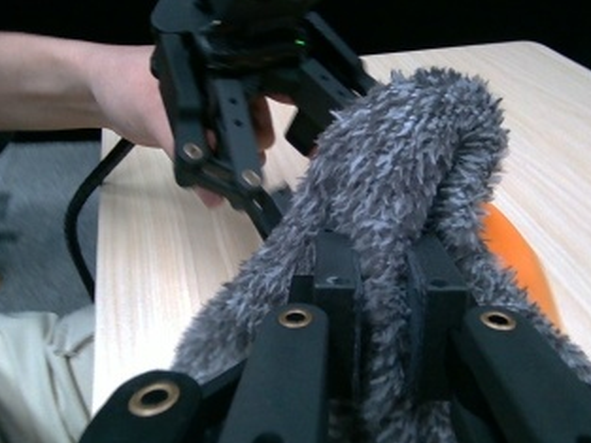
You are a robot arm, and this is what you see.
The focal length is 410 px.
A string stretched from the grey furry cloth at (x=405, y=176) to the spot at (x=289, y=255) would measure 3 centimeters.
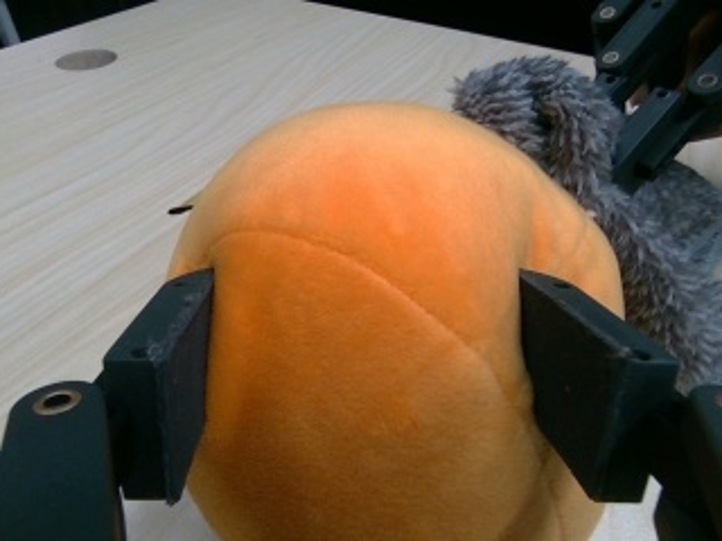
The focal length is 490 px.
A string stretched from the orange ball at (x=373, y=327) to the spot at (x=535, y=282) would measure 3 centimeters.
